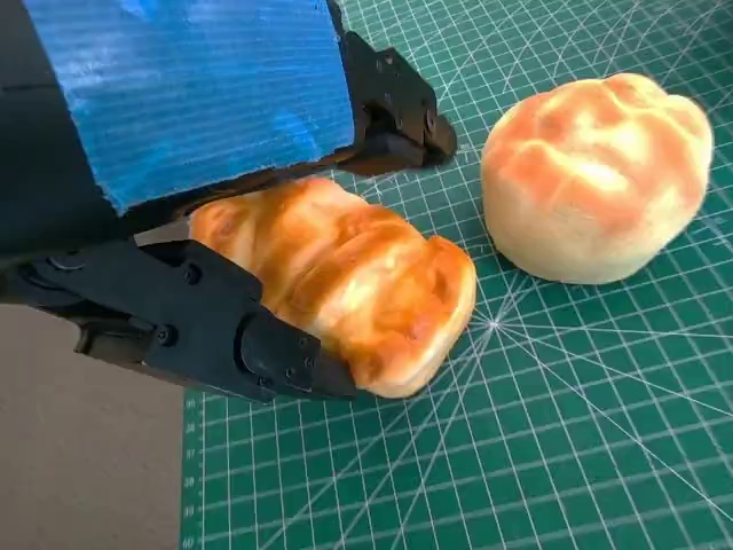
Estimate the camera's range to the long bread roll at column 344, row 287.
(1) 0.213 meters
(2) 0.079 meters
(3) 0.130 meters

(3)

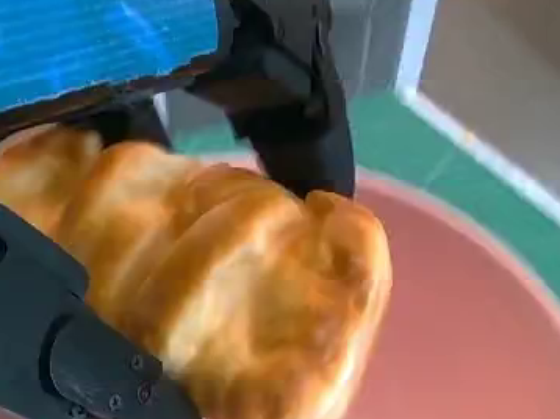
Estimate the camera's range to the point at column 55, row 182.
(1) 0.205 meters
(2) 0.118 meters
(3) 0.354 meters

(2)

